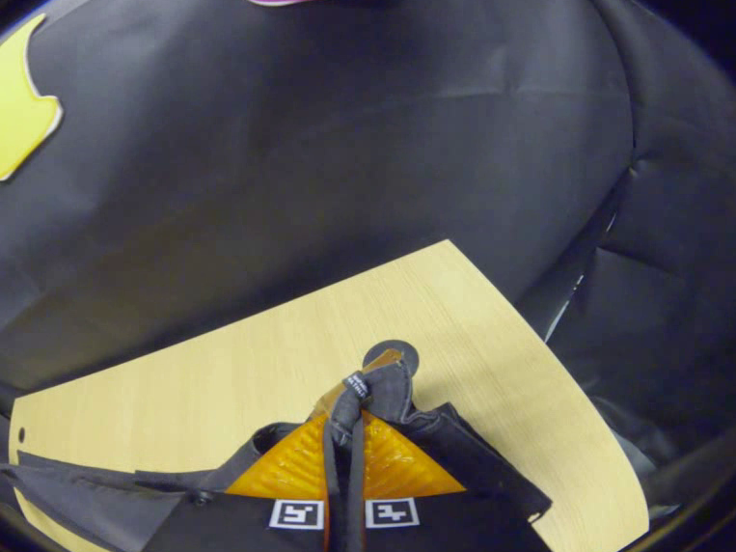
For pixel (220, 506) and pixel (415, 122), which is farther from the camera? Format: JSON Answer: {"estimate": "pixel (415, 122)"}
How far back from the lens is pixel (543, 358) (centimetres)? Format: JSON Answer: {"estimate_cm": 23.9}
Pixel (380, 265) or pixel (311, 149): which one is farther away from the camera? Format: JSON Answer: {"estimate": "pixel (380, 265)"}
